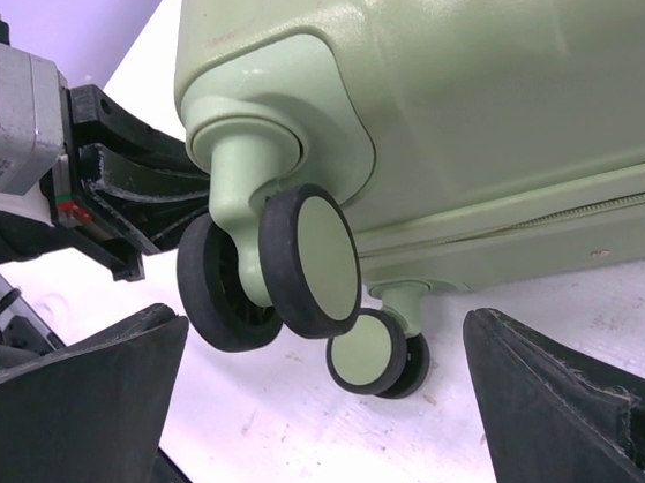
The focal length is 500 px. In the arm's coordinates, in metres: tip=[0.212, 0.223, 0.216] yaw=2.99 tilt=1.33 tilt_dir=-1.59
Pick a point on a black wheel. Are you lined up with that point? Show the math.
Black wheel: pixel (367, 352)
Spot straight below the gripper: (347, 329)
Gap right in the image ≈ -0.056 m (as if seen from straight overhead; perspective puts the point's pixel right of the landing spot)
Gap up in the image ≈ 0.029 m (as if seen from straight overhead; perspective puts the point's pixel below the landing spot)
Image right, in the arm's axes = (cos(yaw), sin(yaw)) = (cos(2.99), sin(2.99)) = (-0.989, 0.151)
Image up, in the arm's axes = (-sin(yaw), cos(yaw)) = (-0.151, -0.989)
Move = gap right · image right + gap up · image up = -0.056 · (-0.989, 0.151) + 0.029 · (-0.151, -0.989) = (0.051, -0.037) m
Target = tip + move = (0.212, 0.223) + (0.051, -0.037) = (0.263, 0.186) m
Distance to move = √(0.051² + (-0.037)²) = 0.063 m
Lined up (within 0.02 m)? 0.063 ≥ 0.02, so no
